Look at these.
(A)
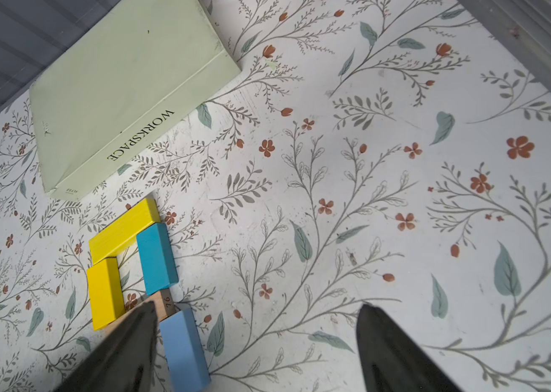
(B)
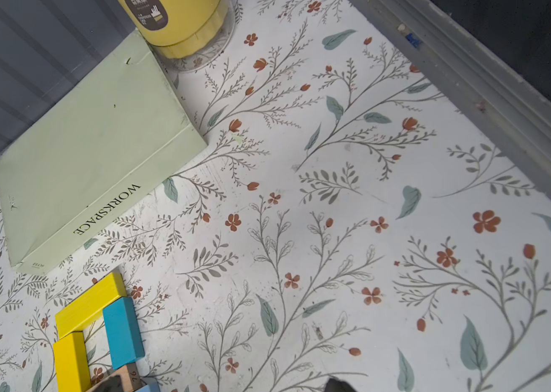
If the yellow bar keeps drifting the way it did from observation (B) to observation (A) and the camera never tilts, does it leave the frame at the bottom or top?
Top
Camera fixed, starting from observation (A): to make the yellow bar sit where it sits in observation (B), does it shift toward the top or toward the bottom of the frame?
Toward the bottom
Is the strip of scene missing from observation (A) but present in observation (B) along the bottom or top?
Top
